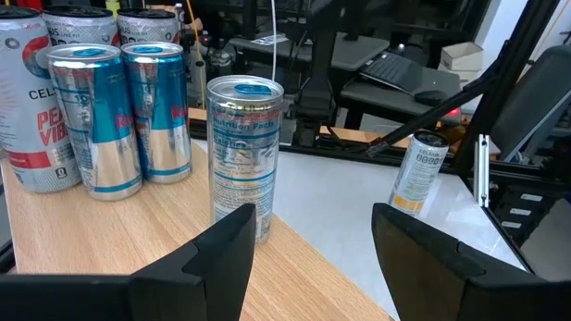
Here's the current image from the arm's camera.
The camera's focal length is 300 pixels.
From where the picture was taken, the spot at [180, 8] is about 234.7 cm away.
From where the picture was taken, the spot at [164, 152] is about 30.1 cm away.
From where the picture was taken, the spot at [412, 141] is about 48.2 cm away.
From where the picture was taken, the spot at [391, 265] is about 8.9 cm away.
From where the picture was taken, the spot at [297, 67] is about 95.3 cm away.
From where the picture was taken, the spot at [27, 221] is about 25.7 cm away.
